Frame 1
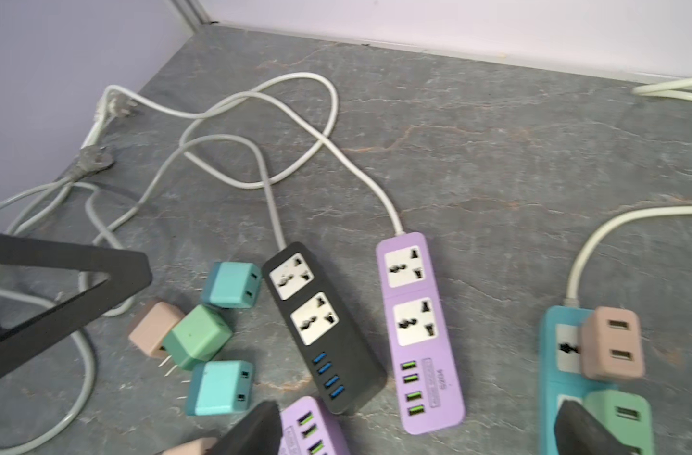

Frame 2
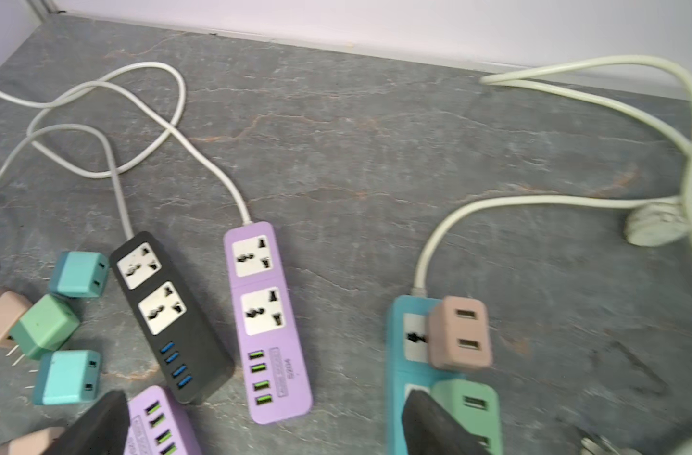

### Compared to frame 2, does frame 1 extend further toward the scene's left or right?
left

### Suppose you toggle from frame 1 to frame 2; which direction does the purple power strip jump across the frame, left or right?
left

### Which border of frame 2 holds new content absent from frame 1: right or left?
right

